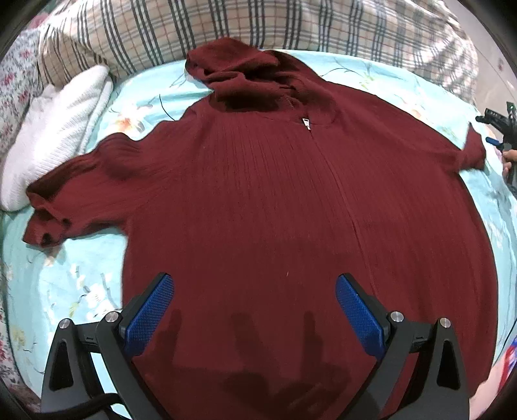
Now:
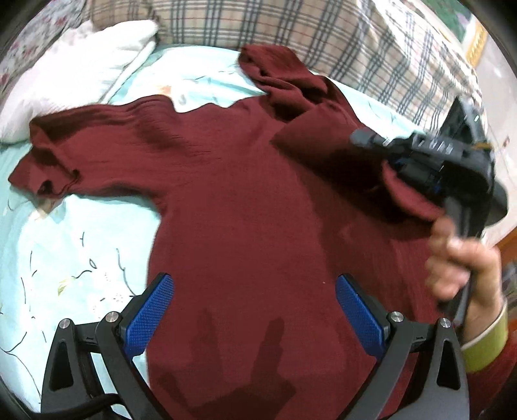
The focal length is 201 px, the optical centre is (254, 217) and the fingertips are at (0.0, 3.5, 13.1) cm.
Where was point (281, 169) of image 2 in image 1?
[232, 161]
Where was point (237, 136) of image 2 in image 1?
[189, 143]
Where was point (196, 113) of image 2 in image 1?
[151, 136]
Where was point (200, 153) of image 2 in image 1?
[157, 171]
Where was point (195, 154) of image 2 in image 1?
[153, 174]
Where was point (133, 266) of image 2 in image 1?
[115, 285]
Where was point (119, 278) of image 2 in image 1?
[105, 296]
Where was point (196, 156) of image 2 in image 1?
[154, 175]
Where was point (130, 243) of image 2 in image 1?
[110, 266]
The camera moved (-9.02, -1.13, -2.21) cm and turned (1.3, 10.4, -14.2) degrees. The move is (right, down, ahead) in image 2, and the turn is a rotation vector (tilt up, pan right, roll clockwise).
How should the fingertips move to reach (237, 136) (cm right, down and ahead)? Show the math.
Match in image 1: (189, 143)
Lens distortion: too large to triangulate
Depth by eye: about 24.6 cm
Right of the camera: about -2.2 cm
Down from the camera: about -10.6 cm
Offset = (right, down, depth) - fingertips = (-2.2, -10.6, 24.6) - (0.0, 3.5, 13.1) = (-2.2, -14.1, 11.5) cm
Would the fingertips close on that exact spot? no
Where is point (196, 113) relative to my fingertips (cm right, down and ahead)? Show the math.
Match in image 1: (151, 136)
Lens distortion: too large to triangulate
Depth by eye: about 25.1 cm
Right of the camera: about -8.3 cm
Down from the camera: about -14.9 cm
Offset = (right, down, depth) - fingertips = (-8.3, -14.9, 25.1) - (0.0, 3.5, 13.1) = (-8.3, -18.4, 12.0) cm
Would the fingertips close on that exact spot? no
